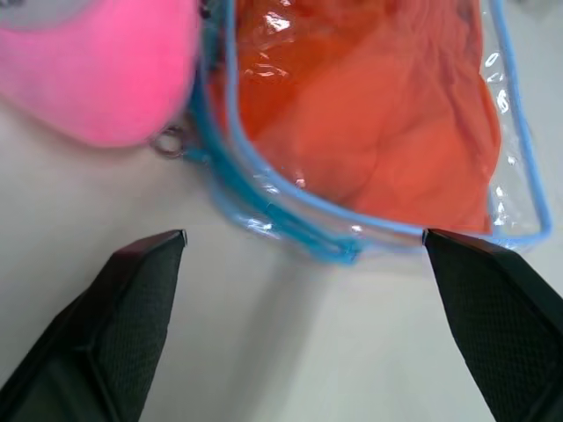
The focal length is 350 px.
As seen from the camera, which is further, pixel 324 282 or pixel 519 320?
pixel 324 282

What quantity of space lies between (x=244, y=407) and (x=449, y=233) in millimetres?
95

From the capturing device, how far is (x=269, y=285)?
0.504 ft

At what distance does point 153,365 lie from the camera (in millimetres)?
78

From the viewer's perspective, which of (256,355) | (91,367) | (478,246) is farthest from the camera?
(256,355)

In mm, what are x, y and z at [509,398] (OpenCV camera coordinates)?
(44, 36, 65)

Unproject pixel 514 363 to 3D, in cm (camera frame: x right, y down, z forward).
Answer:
(4.5, 2.9, 6.4)

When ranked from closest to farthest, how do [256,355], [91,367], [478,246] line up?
[91,367], [478,246], [256,355]

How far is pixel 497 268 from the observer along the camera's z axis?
2.78 inches

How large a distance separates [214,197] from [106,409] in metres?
0.10

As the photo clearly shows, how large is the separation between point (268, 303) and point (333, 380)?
4.2cm

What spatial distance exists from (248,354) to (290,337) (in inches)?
0.81

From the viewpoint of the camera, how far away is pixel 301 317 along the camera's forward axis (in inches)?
6.05

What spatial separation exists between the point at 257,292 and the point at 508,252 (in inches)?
3.90

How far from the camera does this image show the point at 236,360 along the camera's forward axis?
13.4 centimetres

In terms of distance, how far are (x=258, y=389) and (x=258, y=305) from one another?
0.106ft

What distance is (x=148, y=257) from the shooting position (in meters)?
0.07

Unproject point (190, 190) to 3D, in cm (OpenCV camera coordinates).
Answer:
(-3.7, -0.9, 15.1)

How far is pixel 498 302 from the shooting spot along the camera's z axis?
0.07 meters

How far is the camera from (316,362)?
0.15 metres

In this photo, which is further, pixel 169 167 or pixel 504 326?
pixel 169 167

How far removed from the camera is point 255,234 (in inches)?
6.23

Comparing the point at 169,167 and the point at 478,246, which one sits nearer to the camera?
the point at 478,246
